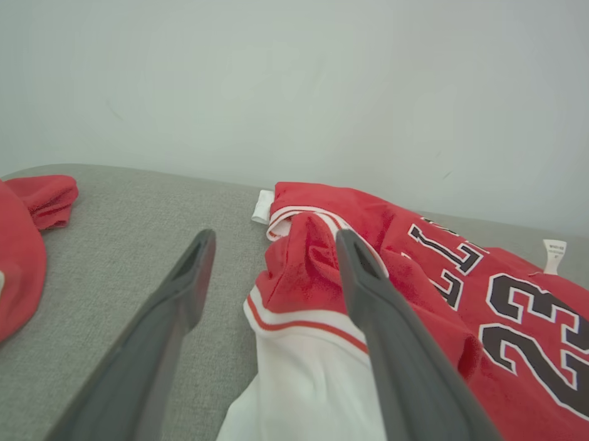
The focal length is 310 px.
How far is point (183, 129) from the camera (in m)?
0.479
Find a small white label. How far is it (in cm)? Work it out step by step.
Pixel: (555, 246)
Endpoints: (554, 239), (554, 274)
Span in the image = 274 - 239 = 35 px
Actual span ~ 3.0 cm
Distance = focal length * actual span / span in the image = 310 * 3.0 / 35 = 26.6 cm
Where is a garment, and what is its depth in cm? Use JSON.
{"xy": [563, 363], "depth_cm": 18.6}
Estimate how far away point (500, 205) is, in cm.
53.8
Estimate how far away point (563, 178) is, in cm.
50.7
